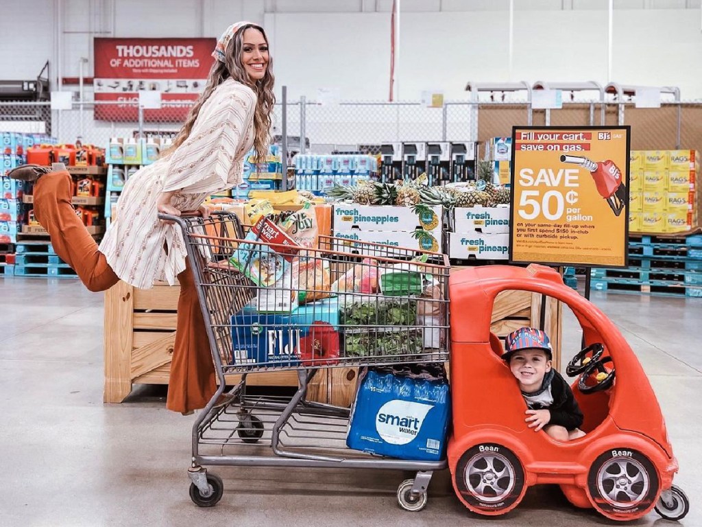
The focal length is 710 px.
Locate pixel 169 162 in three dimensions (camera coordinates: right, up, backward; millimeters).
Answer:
(-682, 381, -2670)

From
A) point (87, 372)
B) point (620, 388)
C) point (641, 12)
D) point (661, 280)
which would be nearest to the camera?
point (620, 388)

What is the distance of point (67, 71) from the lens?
15211mm

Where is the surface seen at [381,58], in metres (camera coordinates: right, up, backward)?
(0.62, 4.18, -14.48)

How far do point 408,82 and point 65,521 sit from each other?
42.8 ft

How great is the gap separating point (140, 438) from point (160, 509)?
82 cm

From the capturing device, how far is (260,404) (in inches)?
116

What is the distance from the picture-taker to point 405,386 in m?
2.54

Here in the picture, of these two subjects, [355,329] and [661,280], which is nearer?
[355,329]

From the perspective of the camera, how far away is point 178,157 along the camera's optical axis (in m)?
2.54

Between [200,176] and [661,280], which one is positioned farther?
[661,280]

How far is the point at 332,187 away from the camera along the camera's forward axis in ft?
15.2

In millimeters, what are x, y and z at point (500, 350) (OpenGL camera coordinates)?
(578, -335, -2738)

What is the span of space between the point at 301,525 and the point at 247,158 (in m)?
5.87

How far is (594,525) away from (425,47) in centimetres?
1307

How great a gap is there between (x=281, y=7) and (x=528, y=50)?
5097 mm

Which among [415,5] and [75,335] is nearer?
[75,335]

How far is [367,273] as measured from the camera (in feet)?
8.63

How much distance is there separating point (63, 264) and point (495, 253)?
775 cm

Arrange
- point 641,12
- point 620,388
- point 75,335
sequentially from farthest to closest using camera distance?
point 641,12, point 75,335, point 620,388

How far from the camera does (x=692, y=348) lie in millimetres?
5379

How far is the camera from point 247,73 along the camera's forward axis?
2.65 metres

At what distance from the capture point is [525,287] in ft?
7.86
